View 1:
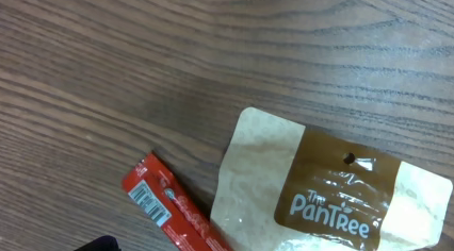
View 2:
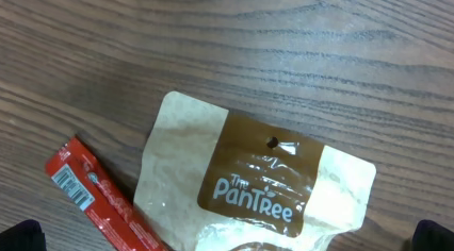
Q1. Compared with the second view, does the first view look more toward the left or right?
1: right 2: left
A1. 2

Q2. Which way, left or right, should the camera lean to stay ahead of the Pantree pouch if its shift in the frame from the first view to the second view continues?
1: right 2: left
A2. 2

